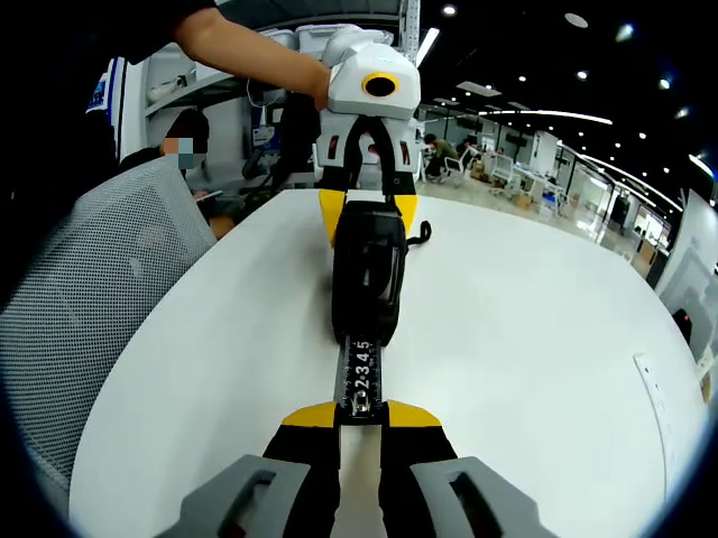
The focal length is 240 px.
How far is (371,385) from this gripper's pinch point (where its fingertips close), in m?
0.006

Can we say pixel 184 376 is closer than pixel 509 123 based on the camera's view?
Yes

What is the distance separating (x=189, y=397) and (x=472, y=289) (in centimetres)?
26.9

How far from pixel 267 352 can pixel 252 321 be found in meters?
0.037

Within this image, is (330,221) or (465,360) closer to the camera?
(465,360)

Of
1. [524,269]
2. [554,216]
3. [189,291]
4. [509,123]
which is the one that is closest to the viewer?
[189,291]

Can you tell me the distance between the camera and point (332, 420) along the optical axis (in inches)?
3.27

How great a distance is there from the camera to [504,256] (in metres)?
0.300

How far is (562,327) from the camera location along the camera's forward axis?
188 millimetres

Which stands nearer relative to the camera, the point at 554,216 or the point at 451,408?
the point at 451,408

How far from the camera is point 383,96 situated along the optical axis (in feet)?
0.505

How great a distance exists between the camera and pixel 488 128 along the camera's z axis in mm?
3909

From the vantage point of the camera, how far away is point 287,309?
195 mm

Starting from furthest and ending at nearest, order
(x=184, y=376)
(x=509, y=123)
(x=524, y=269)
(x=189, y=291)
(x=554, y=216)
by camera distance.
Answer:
(x=509, y=123)
(x=554, y=216)
(x=524, y=269)
(x=189, y=291)
(x=184, y=376)

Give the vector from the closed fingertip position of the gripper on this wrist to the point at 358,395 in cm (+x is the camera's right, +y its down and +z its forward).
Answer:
(-0.6, -0.2, -0.4)

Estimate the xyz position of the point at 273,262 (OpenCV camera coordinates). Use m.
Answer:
(-0.099, -0.026, 0.254)

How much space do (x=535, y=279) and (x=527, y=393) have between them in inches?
7.37

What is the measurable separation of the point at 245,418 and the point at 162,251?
233 millimetres

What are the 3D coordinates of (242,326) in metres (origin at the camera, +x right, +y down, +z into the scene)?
(-0.097, 0.033, 0.176)

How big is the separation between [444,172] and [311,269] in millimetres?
3994

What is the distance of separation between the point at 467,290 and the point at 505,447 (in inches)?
6.24

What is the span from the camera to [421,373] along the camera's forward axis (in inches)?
5.97

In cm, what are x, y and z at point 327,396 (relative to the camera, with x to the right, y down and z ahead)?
(-2.2, 6.9, 13.6)

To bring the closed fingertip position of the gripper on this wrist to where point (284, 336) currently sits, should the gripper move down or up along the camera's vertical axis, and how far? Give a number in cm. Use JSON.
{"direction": "up", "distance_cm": 2.3}

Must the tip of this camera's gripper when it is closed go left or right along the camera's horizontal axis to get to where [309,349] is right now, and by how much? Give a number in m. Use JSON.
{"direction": "left", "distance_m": 0.042}

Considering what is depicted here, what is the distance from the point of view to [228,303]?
196 mm

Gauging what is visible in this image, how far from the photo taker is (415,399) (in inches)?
5.36
